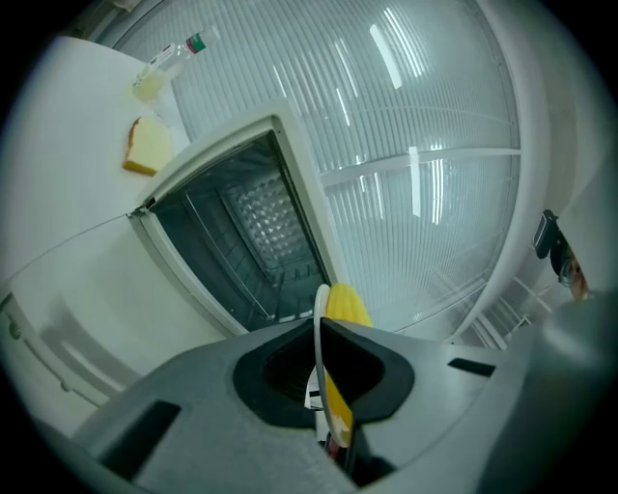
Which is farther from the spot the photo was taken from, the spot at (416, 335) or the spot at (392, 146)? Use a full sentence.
Out of the spot at (416, 335) and the spot at (392, 146), the one further from the camera is the spot at (416, 335).
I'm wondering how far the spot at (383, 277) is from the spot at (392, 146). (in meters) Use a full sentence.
The vector from the spot at (392, 146) to the spot at (383, 277) has a length of 0.502m.
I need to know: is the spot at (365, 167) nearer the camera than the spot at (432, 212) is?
Yes
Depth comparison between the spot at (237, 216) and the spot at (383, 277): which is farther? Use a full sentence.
Checking the spot at (237, 216) against the spot at (383, 277), the farther from the camera turns out to be the spot at (383, 277).
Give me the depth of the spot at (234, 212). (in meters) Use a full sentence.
The spot at (234, 212) is at a depth of 0.370m.
